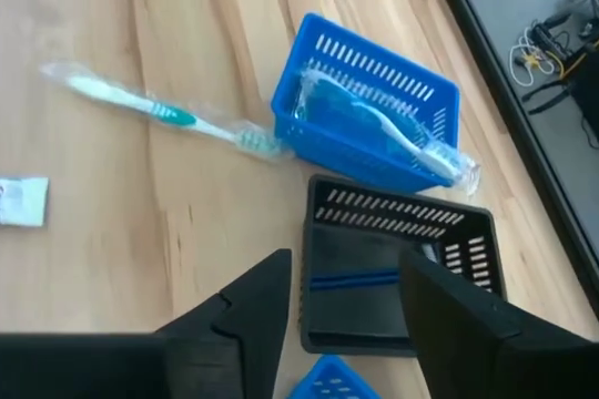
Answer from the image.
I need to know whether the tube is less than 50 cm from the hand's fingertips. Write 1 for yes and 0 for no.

1

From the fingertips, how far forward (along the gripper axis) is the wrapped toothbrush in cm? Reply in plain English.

18.1 cm from the fingertips.

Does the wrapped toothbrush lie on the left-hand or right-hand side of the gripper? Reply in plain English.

Pretty sure it's left.

